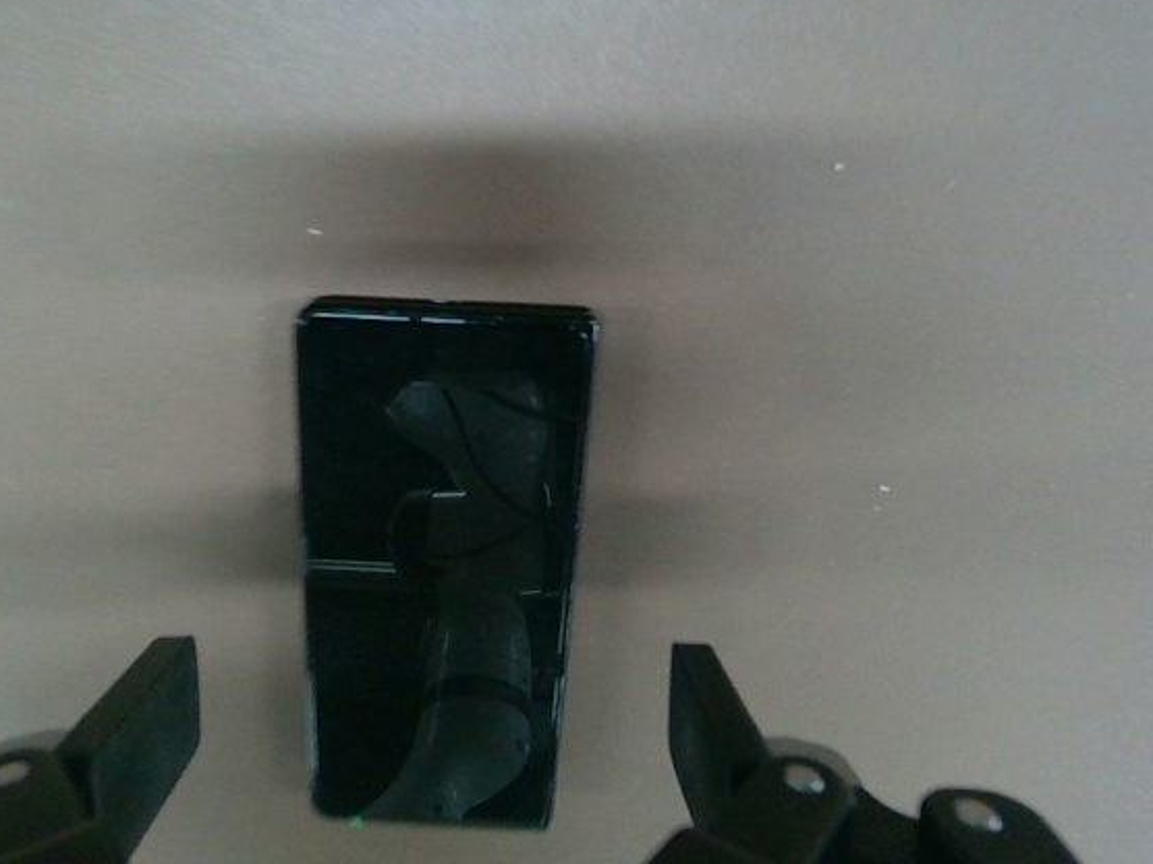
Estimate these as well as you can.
Along the camera's viewing axis, the black phone is 19.1 cm out.
The black phone has a width of 6.8 cm.
